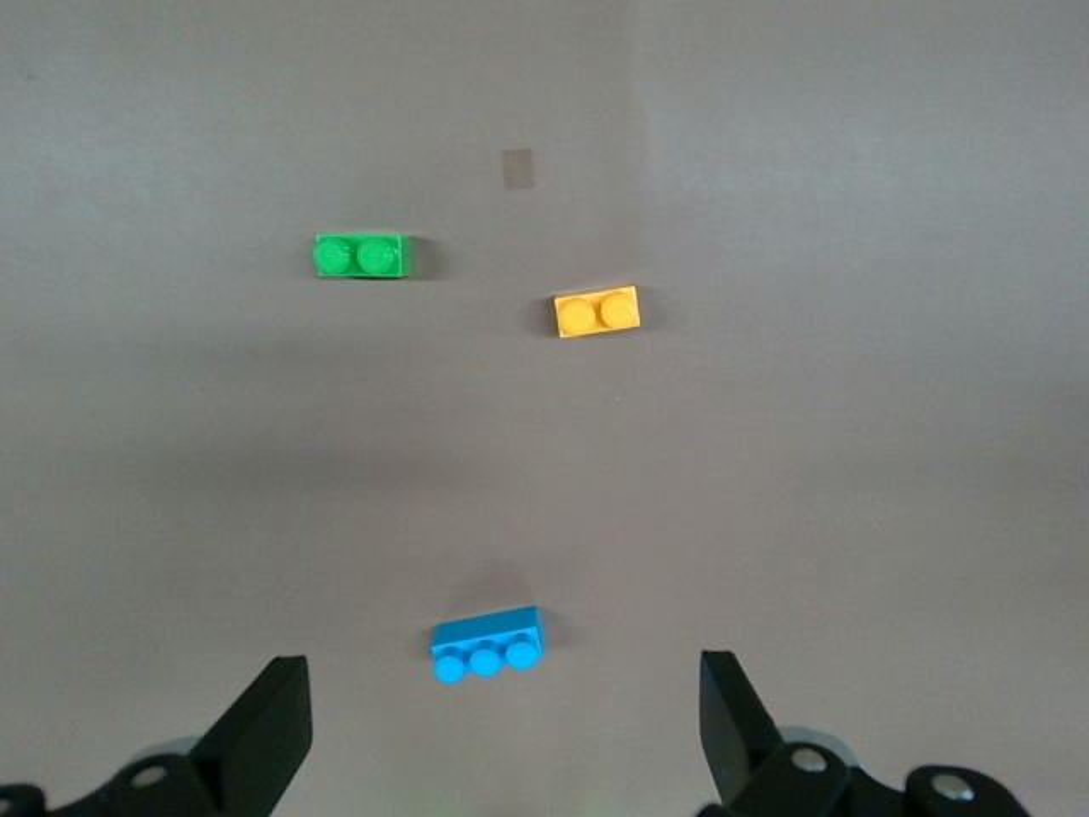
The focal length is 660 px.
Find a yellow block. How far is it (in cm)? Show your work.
Position in the image: (606, 310)
Opposite edges: (556, 318), (637, 306)
Apparent size = √((637 − 556)² + (318 − 306)²) = 82 px
True size ≈ 6.1 cm
Depth = focal length × true size ÷ apparent size = 660 × 6.1 ÷ 82 = 49.1 cm
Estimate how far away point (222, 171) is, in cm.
51.2
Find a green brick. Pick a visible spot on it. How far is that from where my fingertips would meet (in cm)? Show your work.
Where the fingertips would meet: at (508, 665), depth ≈ 16.4 cm
Green brick: at (342, 254), depth ≈ 47.8 cm
Ahead = object depth − fingertip depth = 47.8 − 16.4 = 31.4 cm
Right of the fingertips ≈ -14.0 cm
Down from the fingertips ≈ -18.0 cm
Straight-line distance = √(ahead² + right² + down²) = √(31.4² + (-14.0)² + (-18.0)²) = 38.8 cm
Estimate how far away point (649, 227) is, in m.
0.525
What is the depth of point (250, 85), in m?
0.497
